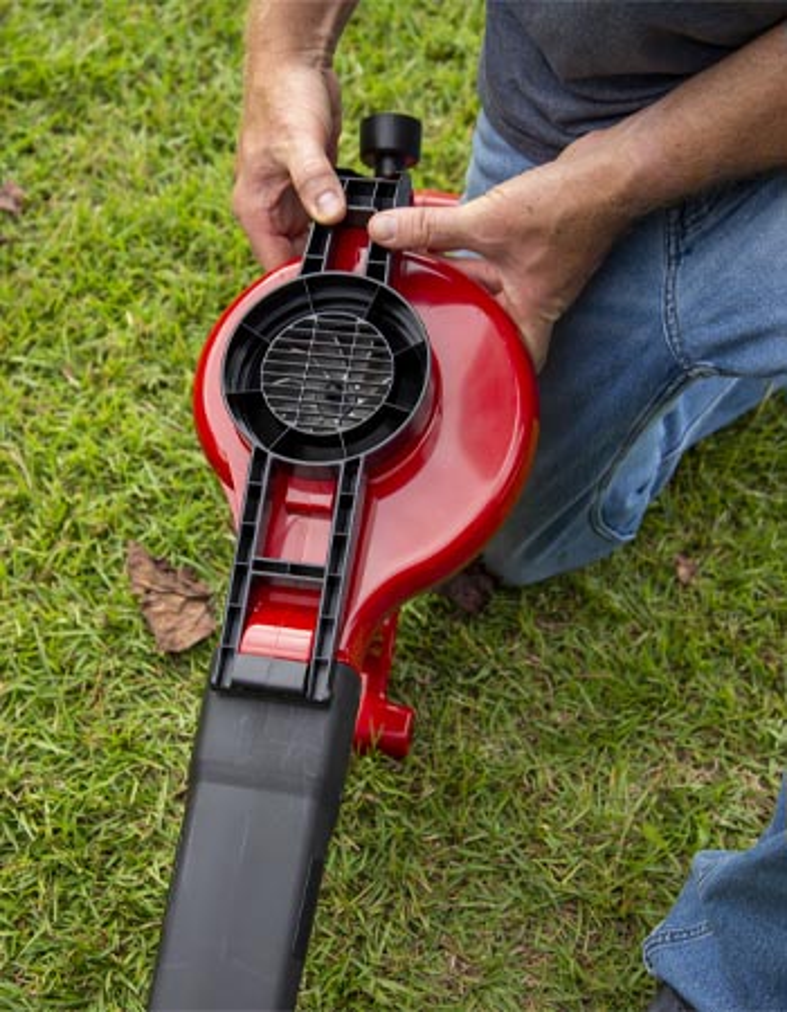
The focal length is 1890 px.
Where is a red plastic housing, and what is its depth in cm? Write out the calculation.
Location: (401, 486)
Endpoints: (356, 743), (450, 199)
Apparent size = sqrt((450 - 356)**2 + (743 - 199)**2) = 552 px
Actual size ~ 29.9 cm
Depth = focal length * actual size / apparent size = 1890 * 29.9 / 552 = 102.4 cm
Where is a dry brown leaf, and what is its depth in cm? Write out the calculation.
Location: (169, 601)
Endpoints: (129, 543), (198, 642)
Apparent size = sqrt((198 - 129)**2 + (642 - 543)**2) = 121 px
Actual size ~ 8.4 cm
Depth = focal length * actual size / apparent size = 1890 * 8.4 / 121 = 131.2 cm
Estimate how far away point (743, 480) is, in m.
1.392
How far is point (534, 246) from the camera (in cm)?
106.2
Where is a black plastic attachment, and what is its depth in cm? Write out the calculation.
Location: (320, 419)
Endpoints: (266, 689), (383, 118)
Apparent size = sqrt((383 - 266)**2 + (689 - 118)**2) = 583 px
Actual size ~ 31.5 cm
Depth = focal length * actual size / apparent size = 1890 * 31.5 / 583 = 102.1 cm
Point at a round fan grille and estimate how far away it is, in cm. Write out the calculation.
Location: (327, 369)
Endpoints: (223, 390), (428, 349)
Apparent size = sqrt((428 - 223)**2 + (390 - 349)**2) = 209 px
Actual size ~ 11.3 cm
Depth = focal length * actual size / apparent size = 1890 * 11.3 / 209 = 102.2 cm
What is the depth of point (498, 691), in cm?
130.1
